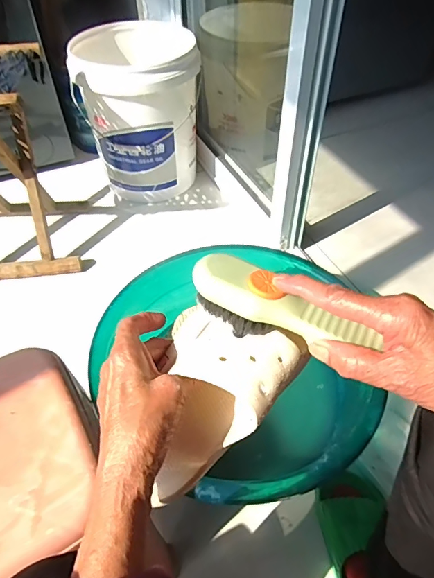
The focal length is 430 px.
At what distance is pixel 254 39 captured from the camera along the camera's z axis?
1.145m

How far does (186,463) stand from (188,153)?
3.234ft

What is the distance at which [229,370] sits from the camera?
30.2cm

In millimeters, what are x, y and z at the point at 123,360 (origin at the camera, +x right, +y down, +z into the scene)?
(-65, 50, 299)

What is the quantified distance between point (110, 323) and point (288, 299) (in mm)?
475

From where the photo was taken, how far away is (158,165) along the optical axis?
1.121 m

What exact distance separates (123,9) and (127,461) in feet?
4.517

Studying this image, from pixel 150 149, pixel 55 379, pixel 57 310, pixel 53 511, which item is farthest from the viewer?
pixel 150 149

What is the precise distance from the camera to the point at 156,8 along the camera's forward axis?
1.126m

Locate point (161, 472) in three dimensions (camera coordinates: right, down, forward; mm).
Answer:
(-43, 142, 334)

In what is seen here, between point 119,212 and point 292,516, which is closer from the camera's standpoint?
point 292,516

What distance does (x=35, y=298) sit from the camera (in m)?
0.981

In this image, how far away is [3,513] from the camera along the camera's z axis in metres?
0.409

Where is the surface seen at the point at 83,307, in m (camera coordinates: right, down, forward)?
(-0.297, 0.041, 0.959)

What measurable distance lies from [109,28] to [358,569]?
128.7 cm

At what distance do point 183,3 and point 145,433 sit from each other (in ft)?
3.830

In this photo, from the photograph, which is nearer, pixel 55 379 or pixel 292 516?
pixel 55 379

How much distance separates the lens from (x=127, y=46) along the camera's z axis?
1.160m

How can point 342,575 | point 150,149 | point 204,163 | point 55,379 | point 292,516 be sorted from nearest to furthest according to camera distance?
point 55,379, point 342,575, point 292,516, point 150,149, point 204,163

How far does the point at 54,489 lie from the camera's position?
422mm

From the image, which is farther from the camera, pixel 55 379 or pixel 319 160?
pixel 319 160

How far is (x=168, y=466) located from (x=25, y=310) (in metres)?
0.738

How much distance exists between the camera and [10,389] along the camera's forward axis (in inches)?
19.28
